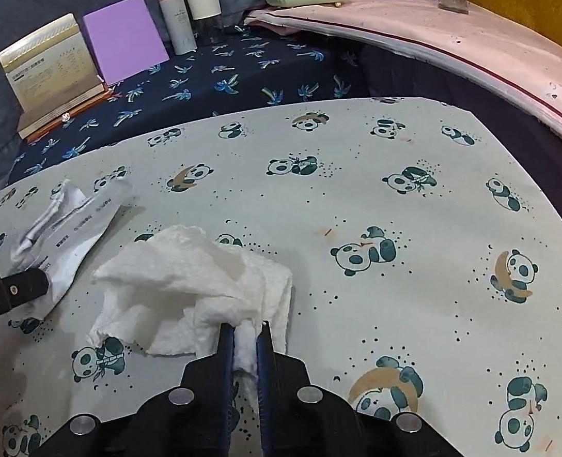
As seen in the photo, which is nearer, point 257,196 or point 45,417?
point 45,417

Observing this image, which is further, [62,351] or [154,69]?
[154,69]

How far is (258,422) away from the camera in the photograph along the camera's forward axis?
11.1cm

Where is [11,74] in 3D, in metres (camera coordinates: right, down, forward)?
(-0.600, -0.380, 0.477)

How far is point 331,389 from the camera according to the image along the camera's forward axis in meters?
0.118

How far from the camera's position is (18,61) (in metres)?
0.472

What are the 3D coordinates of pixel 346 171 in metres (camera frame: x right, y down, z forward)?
(0.045, -0.039, 0.214)

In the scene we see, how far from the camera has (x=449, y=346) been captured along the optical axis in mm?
122

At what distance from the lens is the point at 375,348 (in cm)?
12.8

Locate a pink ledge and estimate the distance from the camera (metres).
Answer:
(475, 51), 0.298 metres

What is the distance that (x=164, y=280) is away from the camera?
0.118 m

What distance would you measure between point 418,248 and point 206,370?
128mm

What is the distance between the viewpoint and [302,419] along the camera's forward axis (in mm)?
67

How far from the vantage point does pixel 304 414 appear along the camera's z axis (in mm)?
67

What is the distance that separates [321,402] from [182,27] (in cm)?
83.9

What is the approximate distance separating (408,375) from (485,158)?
19.0 cm

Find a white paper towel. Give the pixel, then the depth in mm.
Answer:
[191,284], 120 mm

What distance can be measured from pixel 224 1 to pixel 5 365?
2.889ft

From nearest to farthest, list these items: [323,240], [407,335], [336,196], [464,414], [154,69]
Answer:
[464,414] → [407,335] → [323,240] → [336,196] → [154,69]
